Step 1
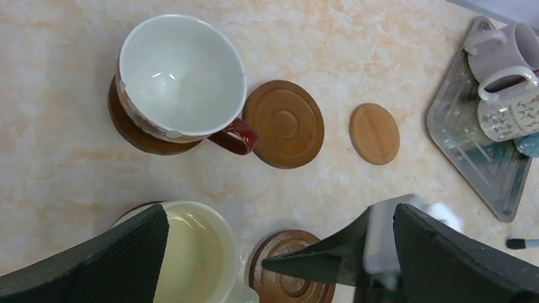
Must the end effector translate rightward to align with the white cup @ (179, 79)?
no

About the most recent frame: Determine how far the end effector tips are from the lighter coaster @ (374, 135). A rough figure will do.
approximately 17 in

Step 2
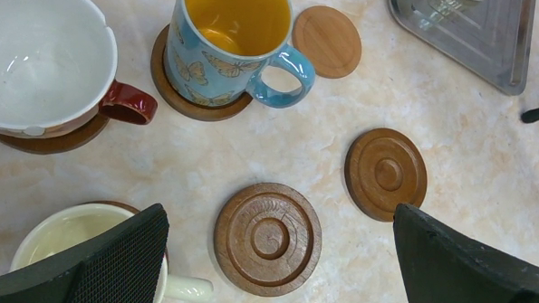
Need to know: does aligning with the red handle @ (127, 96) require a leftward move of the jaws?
yes

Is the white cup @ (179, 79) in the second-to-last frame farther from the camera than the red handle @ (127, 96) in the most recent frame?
yes

